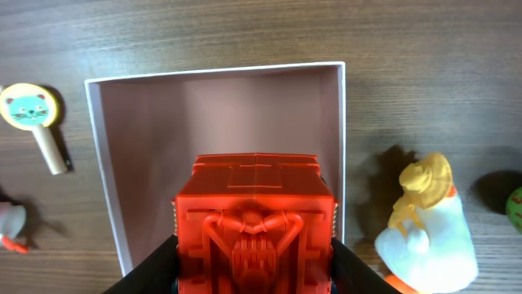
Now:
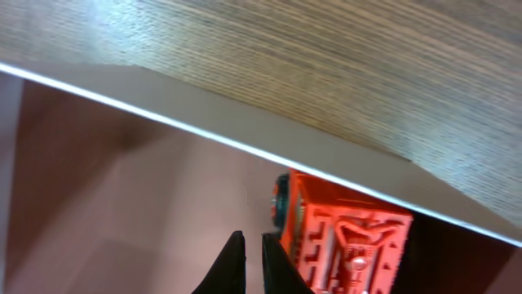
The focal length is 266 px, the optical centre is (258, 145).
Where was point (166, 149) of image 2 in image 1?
[177, 122]
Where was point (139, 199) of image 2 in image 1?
[173, 160]
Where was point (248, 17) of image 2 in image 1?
[191, 31]
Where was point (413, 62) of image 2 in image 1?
[289, 14]
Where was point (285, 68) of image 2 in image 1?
[221, 49]
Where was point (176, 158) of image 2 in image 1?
[184, 125]
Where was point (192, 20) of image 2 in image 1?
[163, 46]
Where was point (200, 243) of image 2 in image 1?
hidden
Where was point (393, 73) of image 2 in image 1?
[281, 25]
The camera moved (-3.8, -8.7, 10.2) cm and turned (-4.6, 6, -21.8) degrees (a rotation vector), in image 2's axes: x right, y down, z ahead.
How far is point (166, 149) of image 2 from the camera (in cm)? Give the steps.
In image 1: (177, 122)
Lens distortion: small
Without the rotation = (177, 122) rotated by (4.6, -6, 21.8) degrees = (164, 64)
Disparity in y = 64 - 149 = -85 px
Pixels from centre = 64 - 145 = -81 px
Depth = (focal length * move down - pixels from centre * move ahead) / disparity = (266 * (-8.7) - (-81) * 10.2) / (-85) = (-2314.2 - (-826.2)) / (-85) = -1488 / (-85) = 17.5 cm
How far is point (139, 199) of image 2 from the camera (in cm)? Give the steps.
In image 1: (173, 160)
Lens distortion: small
Without the rotation = (173, 160) rotated by (4.6, -6, 21.8) degrees = (146, 100)
Disparity in y = 100 - 199 = -99 px
Pixels from centre = 100 - 145 = -45 px
Depth = (focal length * move down - pixels from centre * move ahead) / disparity = (266 * (-8.7) - (-45) * 10.2) / (-99) = (-2314.2 - (-459)) / (-99) = -1855.2 / (-99) = 18.7 cm
